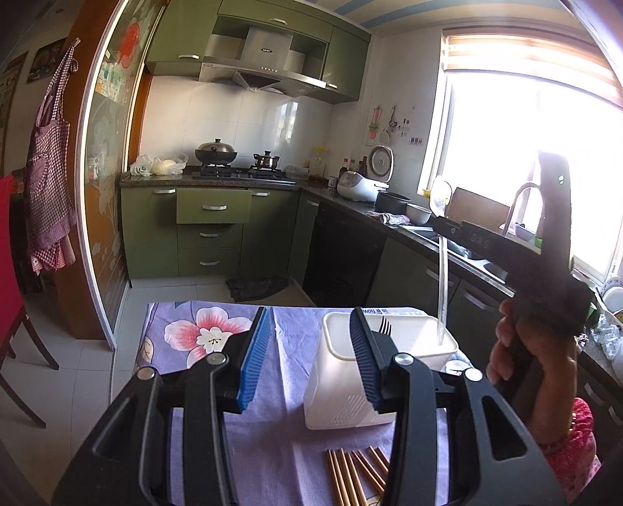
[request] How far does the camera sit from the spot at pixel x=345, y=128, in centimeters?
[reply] 196
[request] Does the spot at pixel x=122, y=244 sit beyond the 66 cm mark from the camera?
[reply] Yes.
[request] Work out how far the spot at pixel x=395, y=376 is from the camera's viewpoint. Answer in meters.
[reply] 0.07
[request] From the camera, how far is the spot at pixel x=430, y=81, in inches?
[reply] 47
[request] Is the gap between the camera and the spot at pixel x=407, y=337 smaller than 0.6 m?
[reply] Yes.
